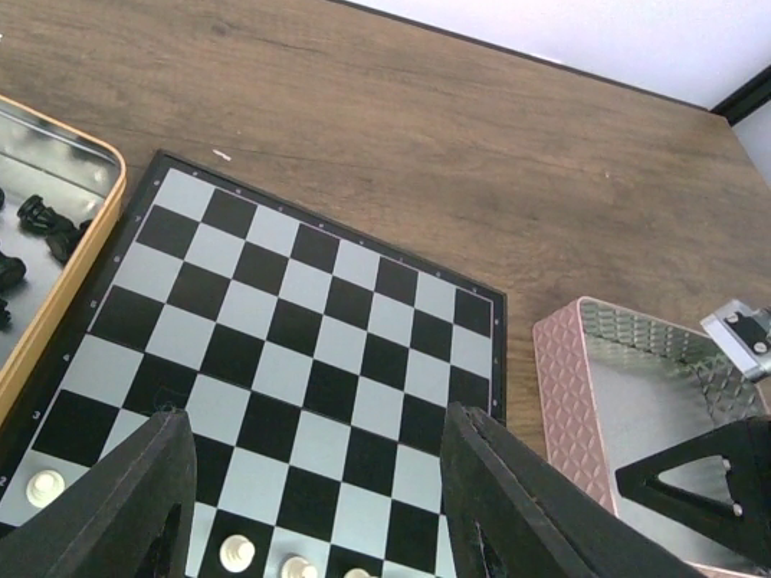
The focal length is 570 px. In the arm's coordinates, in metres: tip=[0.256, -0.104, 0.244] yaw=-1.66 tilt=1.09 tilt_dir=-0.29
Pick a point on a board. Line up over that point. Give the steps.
Board: at (315, 348)
Where the gripper would land: (156, 562)
Offset right in the picture: about 0.079 m
Offset up in the picture: about 0.118 m
Picture right, in the arm's axes = (cos(yaw), sin(yaw)) = (cos(-1.66), sin(-1.66)) = (-0.089, -0.996)
Picture up, in the arm's axes = (-sin(yaw), cos(yaw)) = (0.996, -0.089)
Move = offset right * picture right + offset up * picture up = 0.079 * (-0.089, -0.996) + 0.118 * (0.996, -0.089) = (0.110, -0.089) m
New position = tip + move = (0.256, -0.104) + (0.110, -0.089) = (0.366, -0.193) m
Length of the move = sqrt(0.110^2 + (-0.089)^2) = 0.141 m
Already lined up (within 0.02 m)? 0.141 >= 0.02, so no
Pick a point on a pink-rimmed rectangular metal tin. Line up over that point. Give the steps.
Pink-rimmed rectangular metal tin: at (632, 383)
Where the gripper would land: (156, 562)
Offset right in the picture: about 0.357 m
Offset up in the picture: about 0.137 m
Picture right, in the arm's axes = (cos(yaw), sin(yaw)) = (cos(-1.66), sin(-1.66)) = (-0.089, -0.996)
Picture up, in the arm's axes = (-sin(yaw), cos(yaw)) = (0.996, -0.089)
Move = offset right * picture right + offset up * picture up = 0.357 * (-0.089, -0.996) + 0.137 * (0.996, -0.089) = (0.105, -0.368) m
New position = tip + move = (0.256, -0.104) + (0.105, -0.368) = (0.361, -0.472) m
Length of the move = sqrt(0.105^2 + (-0.368)^2) = 0.383 m
Already lined up (within 0.02 m)? 0.383 >= 0.02, so no
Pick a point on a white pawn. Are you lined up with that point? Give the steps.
White pawn: at (239, 549)
Where the gripper would land: (156, 562)
Offset right in the picture: about 0.039 m
Offset up in the picture: about 0.006 m
Picture right, in the arm's axes = (cos(yaw), sin(yaw)) = (cos(-1.66), sin(-1.66)) = (-0.089, -0.996)
Picture up, in the arm's axes = (-sin(yaw), cos(yaw)) = (0.996, -0.089)
Move = offset right * picture right + offset up * picture up = 0.039 * (-0.089, -0.996) + 0.006 * (0.996, -0.089) = (0.003, -0.039) m
New position = tip + move = (0.256, -0.104) + (0.003, -0.039) = (0.259, -0.143) m
Length of the move = sqrt(0.003^2 + (-0.039)^2) = 0.039 m
Lined up (within 0.02 m)? 0.039 >= 0.02, so no
